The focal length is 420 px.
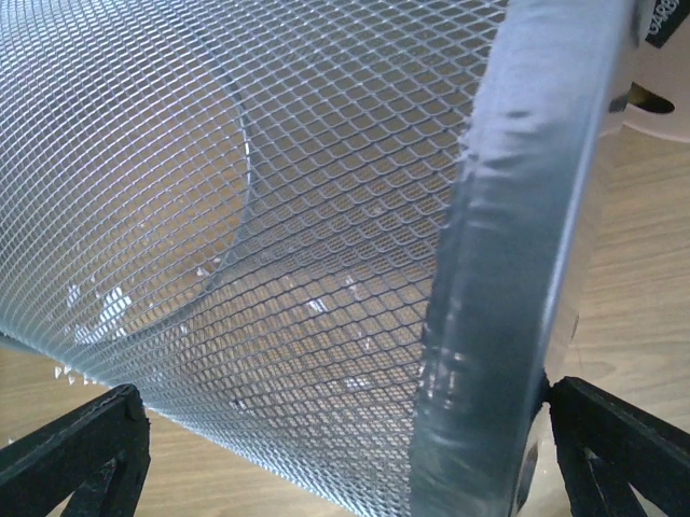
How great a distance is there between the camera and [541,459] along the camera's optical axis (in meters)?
0.294

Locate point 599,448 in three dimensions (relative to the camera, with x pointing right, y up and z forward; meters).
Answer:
(0.047, -0.035, 0.077)

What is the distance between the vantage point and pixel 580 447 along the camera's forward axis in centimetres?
8.3

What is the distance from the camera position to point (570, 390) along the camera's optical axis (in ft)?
0.285

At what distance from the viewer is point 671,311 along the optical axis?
27.3 cm

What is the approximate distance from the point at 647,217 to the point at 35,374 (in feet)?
1.909

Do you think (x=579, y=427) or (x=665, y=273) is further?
(x=665, y=273)

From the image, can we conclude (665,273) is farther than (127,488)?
Yes

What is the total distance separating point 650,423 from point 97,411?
0.098 m

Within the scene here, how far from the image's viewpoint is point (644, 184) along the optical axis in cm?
27.9

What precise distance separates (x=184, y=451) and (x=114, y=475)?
0.348 m

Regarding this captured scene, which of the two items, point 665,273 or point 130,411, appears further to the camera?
point 665,273

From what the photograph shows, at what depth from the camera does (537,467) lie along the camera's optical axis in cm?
29.4

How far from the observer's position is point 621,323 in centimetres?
28.1

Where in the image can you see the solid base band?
(519,215)

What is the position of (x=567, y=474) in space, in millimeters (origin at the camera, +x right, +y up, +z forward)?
(47, -45, 88)

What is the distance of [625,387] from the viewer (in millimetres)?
280

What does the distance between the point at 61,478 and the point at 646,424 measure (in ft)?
0.316
